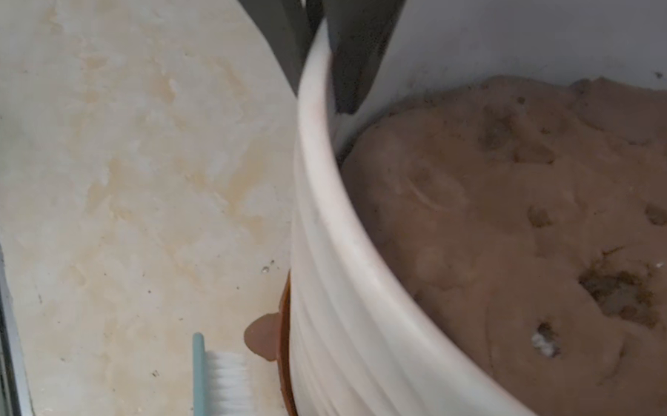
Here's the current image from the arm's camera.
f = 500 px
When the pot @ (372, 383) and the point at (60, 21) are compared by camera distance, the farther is the point at (60, 21).
